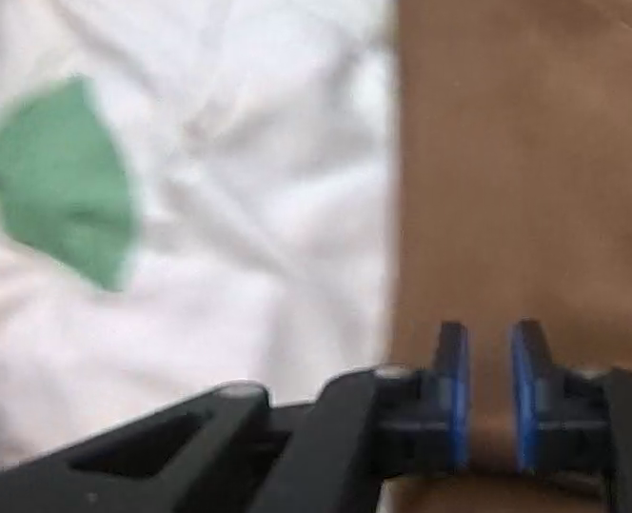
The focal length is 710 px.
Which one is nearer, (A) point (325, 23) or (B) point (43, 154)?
(B) point (43, 154)

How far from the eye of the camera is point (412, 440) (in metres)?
0.10

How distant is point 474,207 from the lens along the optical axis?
0.21m

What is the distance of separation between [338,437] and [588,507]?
0.12m

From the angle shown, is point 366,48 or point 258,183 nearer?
point 258,183

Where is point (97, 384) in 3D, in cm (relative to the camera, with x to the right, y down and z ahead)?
(-6.1, 3.5, 18.4)

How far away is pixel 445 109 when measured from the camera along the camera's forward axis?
22.4 centimetres

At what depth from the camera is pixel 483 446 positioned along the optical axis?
172mm

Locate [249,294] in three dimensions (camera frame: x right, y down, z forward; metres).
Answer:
(-0.019, 0.011, 0.197)

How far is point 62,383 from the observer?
0.603 ft

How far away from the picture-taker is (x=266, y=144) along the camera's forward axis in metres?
0.22

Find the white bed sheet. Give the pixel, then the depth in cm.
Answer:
(226,111), 21.7 cm

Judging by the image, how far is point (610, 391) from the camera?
93 mm

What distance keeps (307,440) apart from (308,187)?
0.14m

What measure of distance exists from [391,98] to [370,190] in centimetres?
4.2

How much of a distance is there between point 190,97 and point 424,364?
0.11 meters

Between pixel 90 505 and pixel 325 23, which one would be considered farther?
pixel 325 23

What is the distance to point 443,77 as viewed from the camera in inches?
9.03
